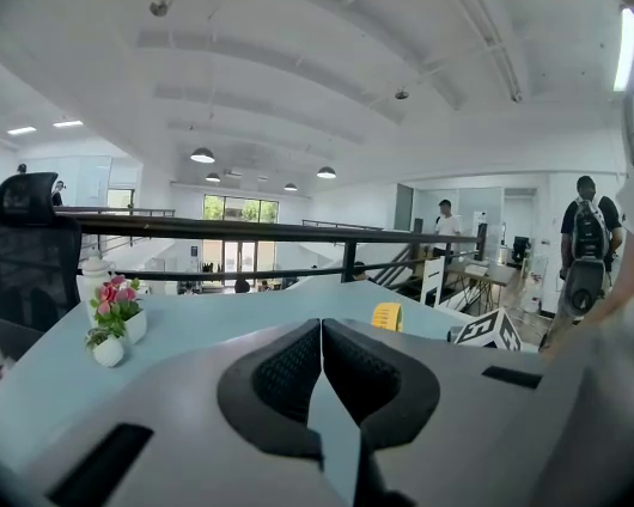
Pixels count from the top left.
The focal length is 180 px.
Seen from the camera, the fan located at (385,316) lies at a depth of 9.7 in.
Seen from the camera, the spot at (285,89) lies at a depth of 108.0 in.
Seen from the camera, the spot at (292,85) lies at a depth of 103.7 in.
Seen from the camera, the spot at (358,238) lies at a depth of 40.1 in.
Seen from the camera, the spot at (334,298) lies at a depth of 28.9 in.
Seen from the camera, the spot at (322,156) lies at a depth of 213.7 in.
